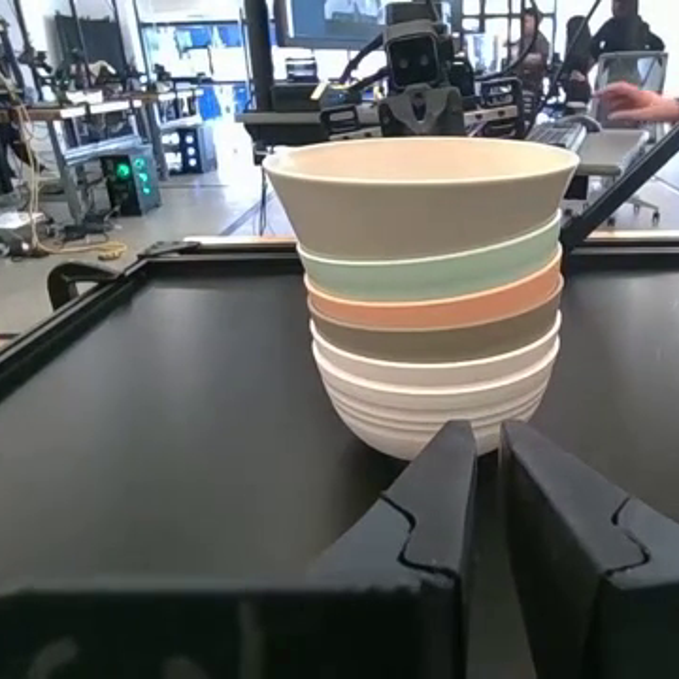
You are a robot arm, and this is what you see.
Is the mint green bowl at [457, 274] within a radius of 50 centimetres around the gripper fingertips? (Y/N)
=> Y.
